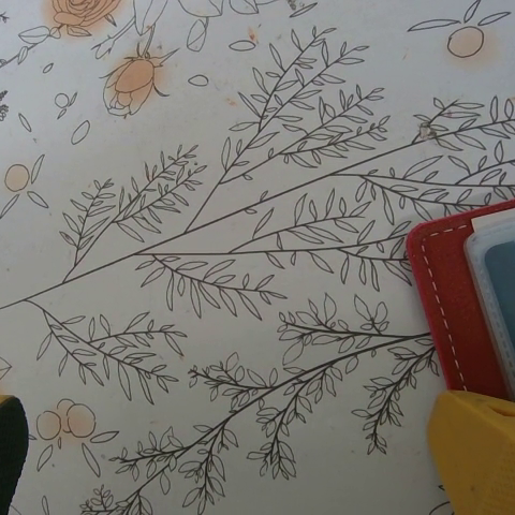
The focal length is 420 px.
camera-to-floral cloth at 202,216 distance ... 11.7 cm
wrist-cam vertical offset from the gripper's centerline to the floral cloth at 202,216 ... Up 3.2 cm
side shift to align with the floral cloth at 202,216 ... Left 0.7 cm
